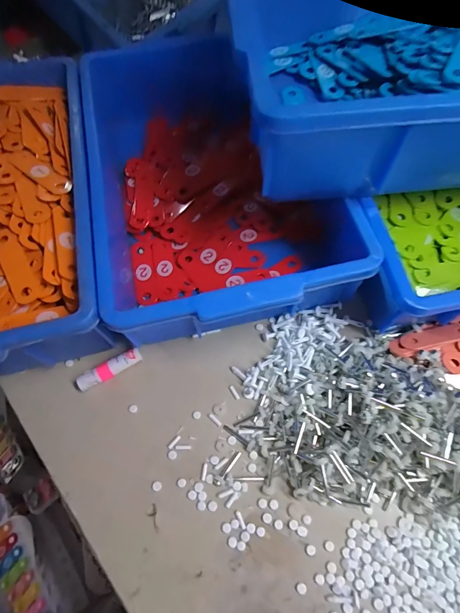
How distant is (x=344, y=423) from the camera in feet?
1.030

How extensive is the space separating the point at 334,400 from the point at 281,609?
0.565 ft

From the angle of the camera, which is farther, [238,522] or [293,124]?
[238,522]

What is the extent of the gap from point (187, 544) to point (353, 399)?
7.52 inches

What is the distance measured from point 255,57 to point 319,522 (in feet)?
1.245

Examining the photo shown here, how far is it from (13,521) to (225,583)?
737 mm

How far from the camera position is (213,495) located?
309 millimetres

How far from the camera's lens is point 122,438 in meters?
0.332

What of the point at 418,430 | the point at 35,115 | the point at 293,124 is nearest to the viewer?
the point at 293,124

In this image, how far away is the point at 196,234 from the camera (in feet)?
1.345

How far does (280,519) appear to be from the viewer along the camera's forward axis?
301 millimetres

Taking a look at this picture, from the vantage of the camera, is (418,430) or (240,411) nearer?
(418,430)

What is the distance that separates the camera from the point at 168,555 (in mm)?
291

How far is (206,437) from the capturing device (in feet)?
1.083

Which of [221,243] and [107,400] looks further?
[221,243]

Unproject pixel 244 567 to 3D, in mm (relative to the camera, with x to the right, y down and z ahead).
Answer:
(12, 218, 288)

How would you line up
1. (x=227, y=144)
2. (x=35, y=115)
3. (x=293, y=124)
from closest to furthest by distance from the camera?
1. (x=293, y=124)
2. (x=35, y=115)
3. (x=227, y=144)

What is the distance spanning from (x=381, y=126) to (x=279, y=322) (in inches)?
7.85

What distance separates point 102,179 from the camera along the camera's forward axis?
0.348 m

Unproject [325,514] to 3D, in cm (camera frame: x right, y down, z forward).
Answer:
(8.4, 18.3, 30.4)

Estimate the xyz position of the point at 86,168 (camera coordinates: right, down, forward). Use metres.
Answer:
(-0.143, -0.138, 0.345)

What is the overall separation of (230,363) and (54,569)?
75.3 centimetres

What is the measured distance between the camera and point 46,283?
0.322 m
